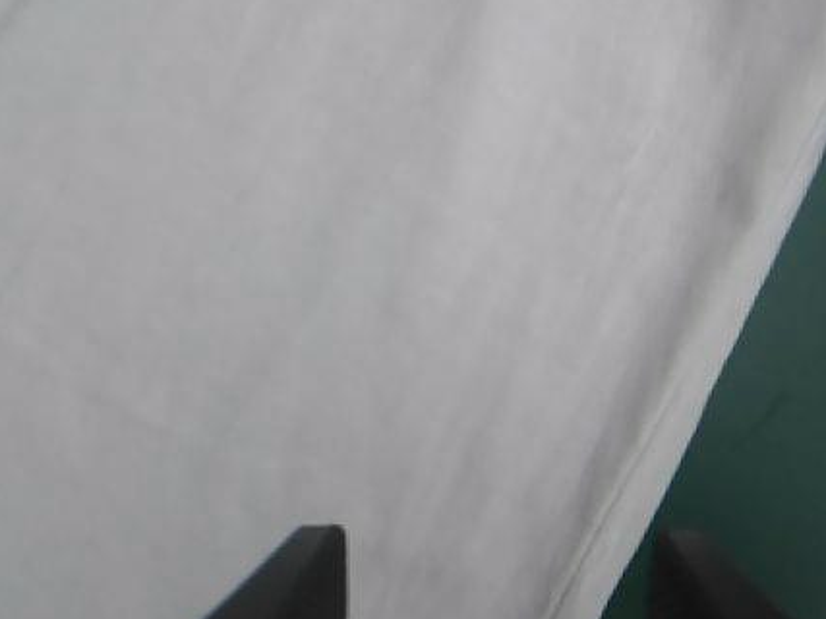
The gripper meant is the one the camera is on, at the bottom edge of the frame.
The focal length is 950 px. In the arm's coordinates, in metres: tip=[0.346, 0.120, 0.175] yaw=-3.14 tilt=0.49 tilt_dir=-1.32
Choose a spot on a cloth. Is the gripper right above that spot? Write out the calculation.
Cloth: pixel (374, 231)
Where the gripper would land: (541, 536)
Offset right in the image ≈ -0.040 m
Offset up in the image ≈ 0.068 m
Image right, in the arm's axes = (cos(yaw), sin(yaw)) = (cos(-3.14), sin(-3.14)) = (-1.000, -0.002)
Image up, in the arm's axes = (-sin(yaw), cos(yaw)) = (0.002, -1.000)
Move = offset right × image right + offset up × image up = -0.040 × (-1.000, -0.002) + 0.068 × (0.002, -1.000) = (0.040, -0.068) m
New position = tip + move = (0.346, 0.120) + (0.040, -0.068) = (0.386, 0.052) m
Distance to move = √(0.040² + (-0.068)²) = 0.079 m
Lined up (within 0.02 m)? 0.079 ≥ 0.02, so no
